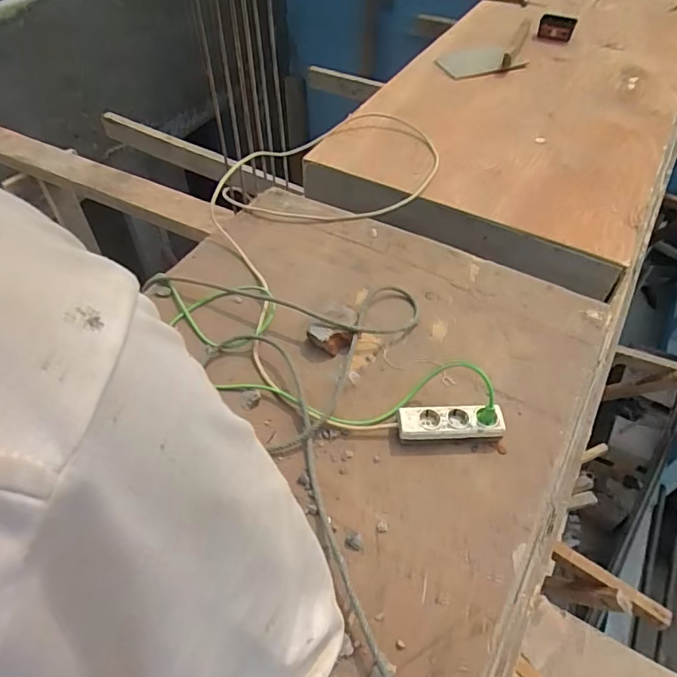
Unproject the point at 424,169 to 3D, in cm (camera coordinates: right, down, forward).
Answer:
(24.2, -47.5, 144.8)

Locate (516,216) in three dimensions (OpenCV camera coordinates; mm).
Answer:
(466, -320, 1353)

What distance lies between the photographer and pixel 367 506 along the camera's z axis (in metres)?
0.87

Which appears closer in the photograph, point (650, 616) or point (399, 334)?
point (399, 334)

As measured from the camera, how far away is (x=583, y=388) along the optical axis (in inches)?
39.53

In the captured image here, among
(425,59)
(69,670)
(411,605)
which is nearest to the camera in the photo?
(69,670)

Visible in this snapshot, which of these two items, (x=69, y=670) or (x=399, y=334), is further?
(x=399, y=334)

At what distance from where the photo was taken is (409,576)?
790 millimetres

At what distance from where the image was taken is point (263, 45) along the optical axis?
1.36m

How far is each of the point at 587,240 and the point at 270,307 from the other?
0.83 metres

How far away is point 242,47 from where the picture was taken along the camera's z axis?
4.326 ft

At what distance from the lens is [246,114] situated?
1399 millimetres

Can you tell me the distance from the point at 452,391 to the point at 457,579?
1.133ft

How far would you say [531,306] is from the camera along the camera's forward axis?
1150mm

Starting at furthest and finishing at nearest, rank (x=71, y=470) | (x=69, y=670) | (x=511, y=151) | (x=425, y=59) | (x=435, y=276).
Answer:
1. (x=425, y=59)
2. (x=511, y=151)
3. (x=435, y=276)
4. (x=69, y=670)
5. (x=71, y=470)

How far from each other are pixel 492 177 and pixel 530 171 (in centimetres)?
11.4

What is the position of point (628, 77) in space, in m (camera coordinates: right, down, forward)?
(1.036, -0.931, 1.851)

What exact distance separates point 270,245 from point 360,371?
449mm

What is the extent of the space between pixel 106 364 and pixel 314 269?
3.630 feet

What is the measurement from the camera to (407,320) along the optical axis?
1.09 metres

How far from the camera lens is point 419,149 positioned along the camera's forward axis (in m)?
1.50

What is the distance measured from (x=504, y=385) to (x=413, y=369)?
0.18m

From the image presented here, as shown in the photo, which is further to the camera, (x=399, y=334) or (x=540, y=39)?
(x=540, y=39)
